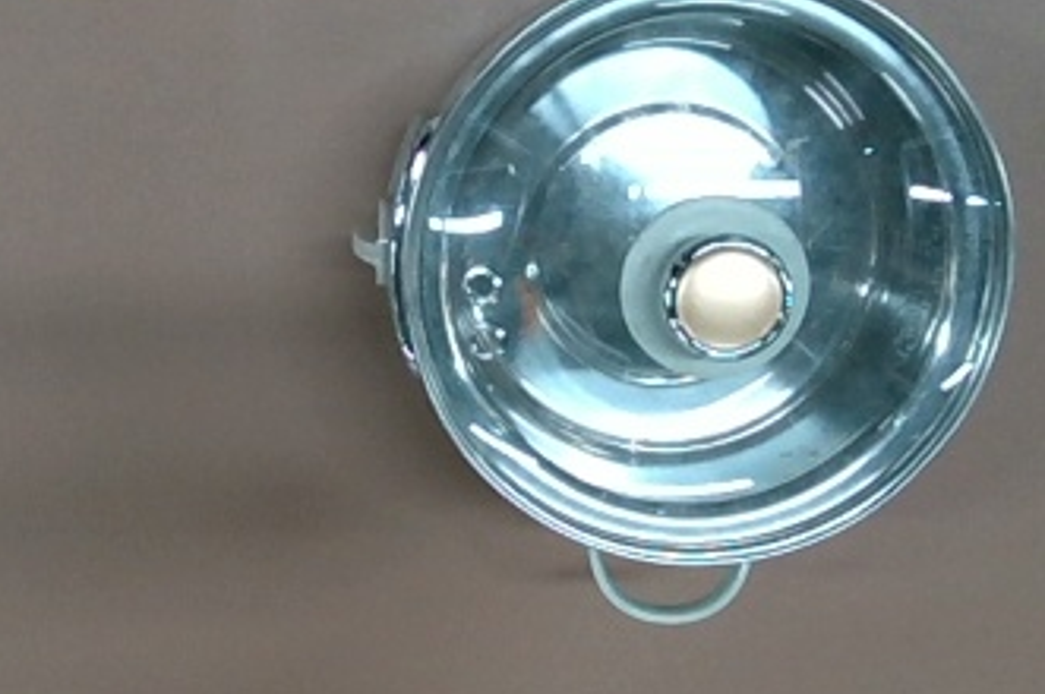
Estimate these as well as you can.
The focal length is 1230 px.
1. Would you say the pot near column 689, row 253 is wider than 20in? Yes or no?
no
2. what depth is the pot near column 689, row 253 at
Around 17.5in.
